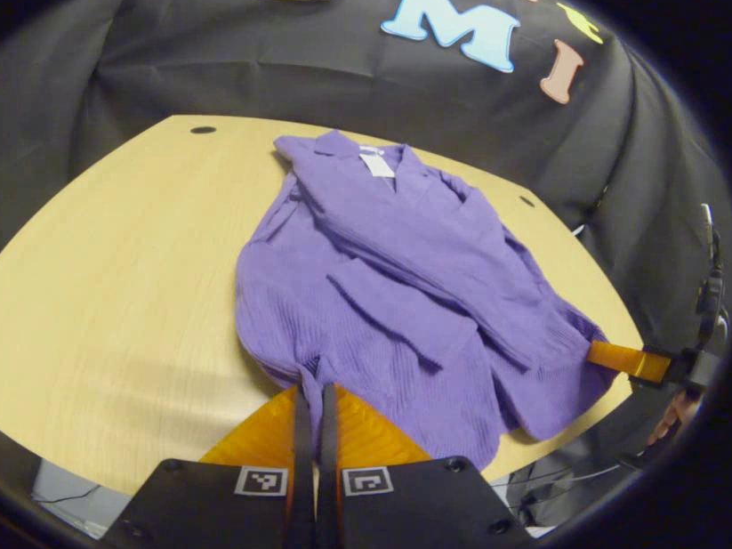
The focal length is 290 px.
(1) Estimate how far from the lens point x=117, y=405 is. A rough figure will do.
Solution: roughly 13 centimetres
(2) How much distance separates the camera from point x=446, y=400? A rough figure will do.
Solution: roughly 21 centimetres
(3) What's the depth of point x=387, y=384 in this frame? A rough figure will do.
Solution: roughly 21 centimetres
